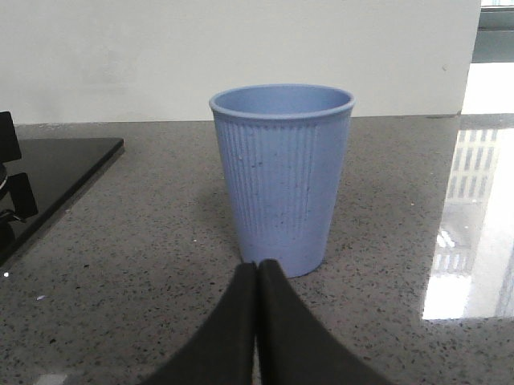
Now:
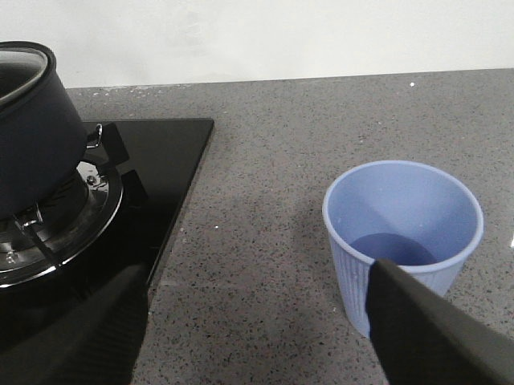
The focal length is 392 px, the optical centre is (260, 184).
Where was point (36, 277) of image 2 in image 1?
out of view
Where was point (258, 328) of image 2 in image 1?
[140, 277]
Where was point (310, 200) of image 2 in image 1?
[214, 187]
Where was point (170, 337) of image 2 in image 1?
[27, 292]
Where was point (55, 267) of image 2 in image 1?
out of view
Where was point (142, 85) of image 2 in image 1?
[54, 122]
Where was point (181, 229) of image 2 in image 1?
[67, 211]
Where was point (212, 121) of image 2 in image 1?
[122, 139]
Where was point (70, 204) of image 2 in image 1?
out of view
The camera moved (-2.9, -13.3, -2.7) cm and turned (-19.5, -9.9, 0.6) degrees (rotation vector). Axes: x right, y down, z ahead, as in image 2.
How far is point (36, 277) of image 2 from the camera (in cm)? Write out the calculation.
Match in image 1: out of view, so can't triangulate
Depth ≈ 33.3 cm
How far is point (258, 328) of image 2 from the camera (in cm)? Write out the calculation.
Match in image 1: (140, 277)
Lens distortion: small
Corrected for the turn = (140, 277) rotated by (19.5, 9.9, -0.6) degrees = (214, 141)
Parallax in y = 141 − 328 = -187 px
Pixels from centre = 141 − 184 = -43 px
Depth = (focal length × move down − pixels from centre × move ahead) / parallax = (392 × (-13.3) − (-43) × (-2.7)) / (-187) = (-5213.6 − 116.1) / (-187) = -5329.7 / (-187) = 28.5 cm
